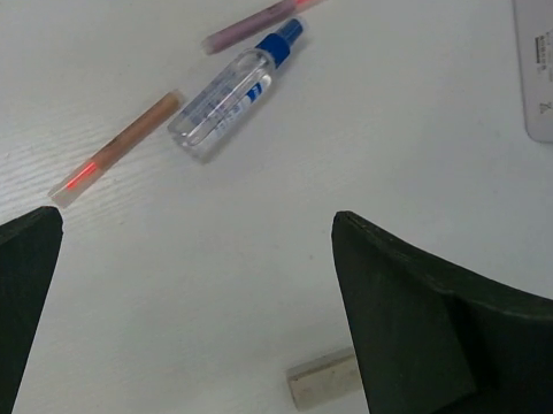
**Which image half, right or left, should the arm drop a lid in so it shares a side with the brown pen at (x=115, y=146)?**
left

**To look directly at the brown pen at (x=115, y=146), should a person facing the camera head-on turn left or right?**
right

